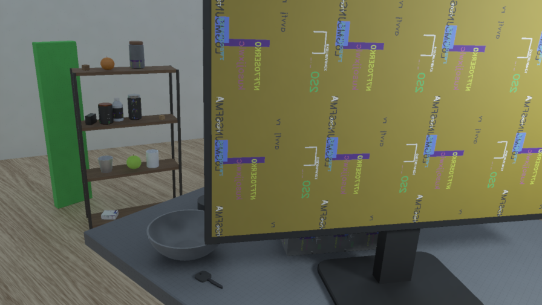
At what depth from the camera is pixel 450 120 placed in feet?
1.92

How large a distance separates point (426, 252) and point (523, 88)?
32.6 centimetres

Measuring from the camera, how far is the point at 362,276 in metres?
0.69

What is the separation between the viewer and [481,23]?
0.55 meters

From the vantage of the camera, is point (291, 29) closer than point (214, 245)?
Yes

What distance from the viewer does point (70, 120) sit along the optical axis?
260.7 cm

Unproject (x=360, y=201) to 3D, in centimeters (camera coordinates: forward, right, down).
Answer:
(59.8, 12.5, 6.9)

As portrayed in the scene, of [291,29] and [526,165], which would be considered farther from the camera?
[526,165]

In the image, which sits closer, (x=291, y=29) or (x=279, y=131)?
(x=291, y=29)

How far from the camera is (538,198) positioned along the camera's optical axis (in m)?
0.67

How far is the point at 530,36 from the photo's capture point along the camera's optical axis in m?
0.57

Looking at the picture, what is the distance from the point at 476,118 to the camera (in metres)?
0.59

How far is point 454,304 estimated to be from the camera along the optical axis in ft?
2.08

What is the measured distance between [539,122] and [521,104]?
0.05 metres

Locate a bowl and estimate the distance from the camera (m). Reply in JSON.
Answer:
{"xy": [179, 235], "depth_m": 0.784}

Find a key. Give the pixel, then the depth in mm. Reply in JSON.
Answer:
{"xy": [206, 277], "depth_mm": 677}

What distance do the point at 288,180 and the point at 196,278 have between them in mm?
242

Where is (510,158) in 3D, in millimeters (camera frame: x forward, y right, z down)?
(629, 353, 9)

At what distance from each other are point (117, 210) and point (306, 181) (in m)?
2.29
